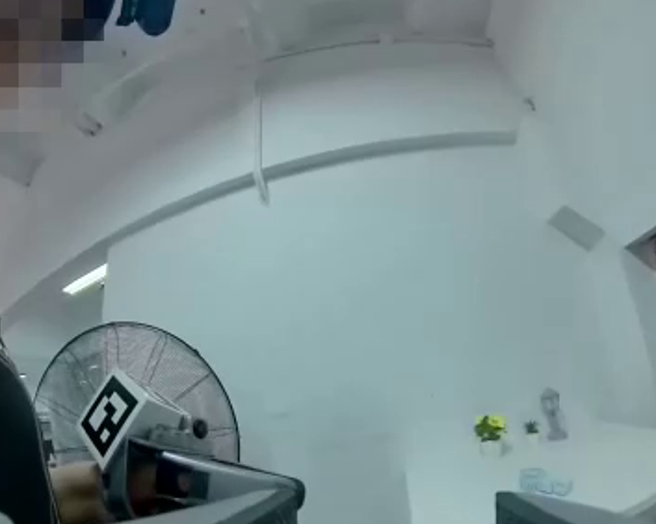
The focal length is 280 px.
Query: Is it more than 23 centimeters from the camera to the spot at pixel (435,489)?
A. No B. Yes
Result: B
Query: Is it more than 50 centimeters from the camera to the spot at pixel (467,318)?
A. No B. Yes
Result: B
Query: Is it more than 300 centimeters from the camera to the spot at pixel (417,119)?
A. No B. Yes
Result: A
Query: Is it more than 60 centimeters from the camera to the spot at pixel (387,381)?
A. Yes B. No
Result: A
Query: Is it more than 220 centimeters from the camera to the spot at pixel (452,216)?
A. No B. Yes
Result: A
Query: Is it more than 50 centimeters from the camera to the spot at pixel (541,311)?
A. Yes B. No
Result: A
